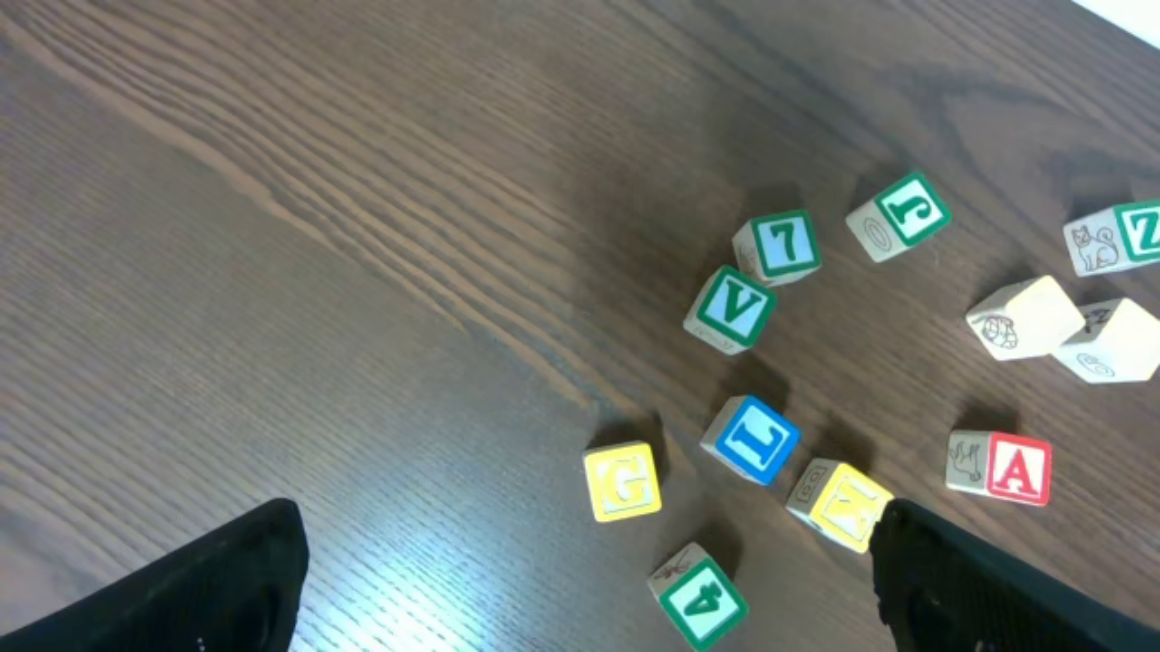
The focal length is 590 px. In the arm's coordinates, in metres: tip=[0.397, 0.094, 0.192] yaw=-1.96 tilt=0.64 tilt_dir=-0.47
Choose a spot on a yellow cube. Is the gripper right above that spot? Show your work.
Yellow cube: pixel (618, 464)
Spot straight below the gripper: (557, 465)
Offset right in the picture ≈ 0.027 m
Offset up in the picture ≈ 0.002 m
Picture right, in the arm's axes = (cos(yaw), sin(yaw)) = (cos(-1.96), sin(-1.96)) = (-0.379, -0.925)
Picture up, in the arm's axes = (-sin(yaw), cos(yaw)) = (0.925, -0.379)
Move = offset right × picture right + offset up × picture up = 0.027 × (-0.379, -0.925) + 0.002 × (0.925, -0.379) = (-0.008, -0.026) m
New position = tip + move = (0.397, 0.094) + (-0.008, -0.026) = (0.389, 0.068) m
Length of the move = √((-0.008)² + (-0.026)²) = 0.027 m
Lined up (within 0.02 m)? 0.027 ≥ 0.02, so no
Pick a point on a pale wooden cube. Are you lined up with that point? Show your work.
Pale wooden cube: pixel (1110, 352)
Spot straight below the gripper: (557, 465)
Offset right in the picture ≈ 0.265 m
Offset up in the picture ≈ 0.056 m
Picture right, in the arm's axes = (cos(yaw), sin(yaw)) = (cos(-1.96), sin(-1.96)) = (-0.379, -0.925)
Picture up, in the arm's axes = (-sin(yaw), cos(yaw)) = (0.925, -0.379)
Move = offset right × picture right + offset up × picture up = 0.265 × (-0.379, -0.925) + 0.056 × (0.925, -0.379) = (-0.049, -0.266) m
New position = tip + move = (0.397, 0.094) + (-0.049, -0.266) = (0.348, -0.172) m
Length of the move = √((-0.049)² + (-0.266)²) = 0.270 m
Lined up (within 0.02 m)? 0.270 ≥ 0.02, so no
